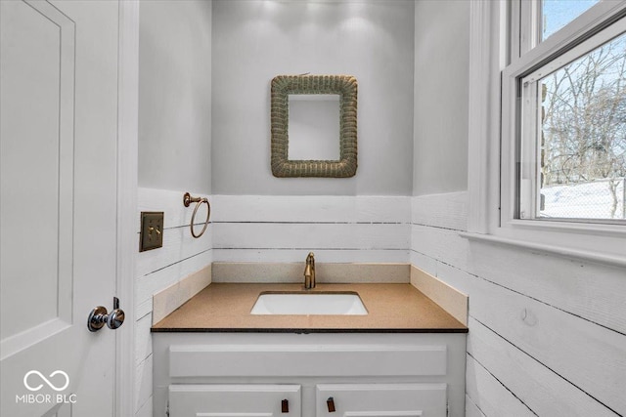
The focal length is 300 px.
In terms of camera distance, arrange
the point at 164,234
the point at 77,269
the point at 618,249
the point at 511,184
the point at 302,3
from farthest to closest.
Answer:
the point at 302,3 → the point at 164,234 → the point at 511,184 → the point at 77,269 → the point at 618,249

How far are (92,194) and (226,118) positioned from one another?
3.05 ft

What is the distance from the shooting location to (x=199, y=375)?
3.19ft

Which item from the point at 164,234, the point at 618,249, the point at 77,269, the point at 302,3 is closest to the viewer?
the point at 618,249

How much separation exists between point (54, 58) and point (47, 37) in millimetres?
36

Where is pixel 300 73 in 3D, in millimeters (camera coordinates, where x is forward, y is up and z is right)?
(1541, 694, -63)

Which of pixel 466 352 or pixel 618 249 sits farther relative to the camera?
pixel 466 352

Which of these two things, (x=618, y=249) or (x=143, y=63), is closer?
(x=618, y=249)

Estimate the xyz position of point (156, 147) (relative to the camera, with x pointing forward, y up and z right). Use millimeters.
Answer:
(1021, 207, -531)

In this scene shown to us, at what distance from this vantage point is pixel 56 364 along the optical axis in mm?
624

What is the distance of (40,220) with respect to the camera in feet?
1.92

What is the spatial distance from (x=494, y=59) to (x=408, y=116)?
63 cm

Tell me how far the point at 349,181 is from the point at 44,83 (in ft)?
3.97

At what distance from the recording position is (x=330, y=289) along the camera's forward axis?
56.5 inches

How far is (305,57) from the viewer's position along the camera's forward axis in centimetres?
154

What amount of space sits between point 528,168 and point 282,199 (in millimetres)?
1046

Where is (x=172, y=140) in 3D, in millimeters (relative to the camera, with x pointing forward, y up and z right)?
(1135, 259, -531)

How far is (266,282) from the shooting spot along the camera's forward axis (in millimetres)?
1531

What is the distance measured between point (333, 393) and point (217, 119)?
4.34ft

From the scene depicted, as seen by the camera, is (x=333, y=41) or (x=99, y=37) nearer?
(x=99, y=37)

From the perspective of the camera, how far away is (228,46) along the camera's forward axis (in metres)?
1.53

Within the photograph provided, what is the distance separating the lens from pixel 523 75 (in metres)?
0.85

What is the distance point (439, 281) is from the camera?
3.95 feet
